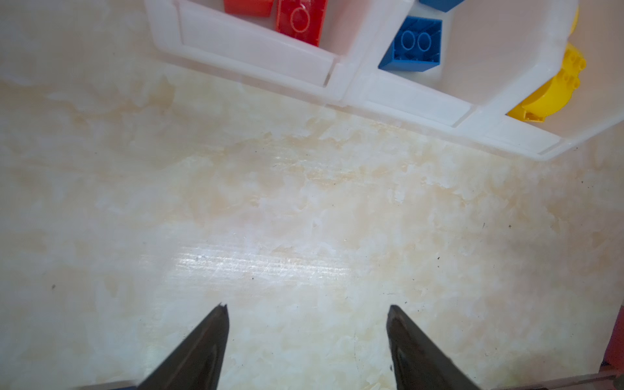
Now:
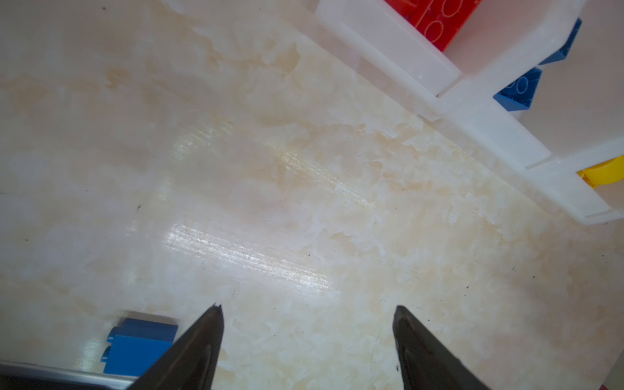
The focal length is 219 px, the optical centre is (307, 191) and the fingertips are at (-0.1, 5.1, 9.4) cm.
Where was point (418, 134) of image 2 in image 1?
[333, 123]
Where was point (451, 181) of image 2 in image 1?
[385, 159]
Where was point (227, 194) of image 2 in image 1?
[142, 246]
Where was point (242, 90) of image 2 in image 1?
[123, 140]
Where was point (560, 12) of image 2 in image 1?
out of view
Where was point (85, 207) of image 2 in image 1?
out of view
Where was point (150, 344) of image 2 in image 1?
out of view
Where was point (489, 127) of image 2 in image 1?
[393, 99]
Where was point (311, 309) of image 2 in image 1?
[273, 329]
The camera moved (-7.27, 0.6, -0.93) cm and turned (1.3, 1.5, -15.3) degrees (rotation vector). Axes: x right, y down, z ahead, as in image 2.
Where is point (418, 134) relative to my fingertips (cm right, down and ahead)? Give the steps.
Same point in image 1: (333, 123)
Lens distortion: small
Without the rotation = (333, 123) rotated by (-1.3, -1.5, 15.3) degrees = (343, 137)
Parallax in x = 343 - 418 = -75 px
Pixels from centre = 343 - 307 = 36 px
Depth = (focal length · move right - pixels from centre · move ahead) / parallax = (219 · (-7.27) - 36 · (-0.93)) / (-75) = (-1592.13 - (-33.48)) / (-75) = -1558.65 / (-75) = 20.8 cm
Right of the camera ≈ 10.6 cm
Down from the camera ≈ -5.1 cm
Offset = (right, down, depth) - fingertips = (10.6, -5.1, 20.8) - (-0.1, 5.1, 9.4) = (10.7, -10.2, 11.4) cm
Is that point where the fingertips would close? no
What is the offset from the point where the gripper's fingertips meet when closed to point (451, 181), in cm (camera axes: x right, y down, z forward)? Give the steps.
Same point in image 1: (385, 159)
Lens distortion: small
Without the rotation = (385, 159) rotated by (-1.3, -1.5, 15.3) degrees = (383, 185)
Parallax in x = 383 - 451 = -68 px
Pixels from centre = 383 - 307 = 76 px
Depth = (focal length · move right - pixels from centre · move ahead) / parallax = (219 · (-7.27) - 76 · (-0.93)) / (-68) = (-1592.13 - (-70.68)) / (-68) = -1521.45 / (-68) = 22.4 cm
Right of the camera = (x - centre x) · depth / focal length = (451 - 307) · 22.4 / 219 = 14.7 cm
Down from the camera = (y - centre y) · depth / focal length = (181 - 191) · 22.4 / 219 = -1.0 cm
Offset = (right, down, depth) - fingertips = (14.7, -1.0, 22.4) - (-0.1, 5.1, 9.4) = (14.8, -6.1, 13.0) cm
Is that point where the fingertips would close? no
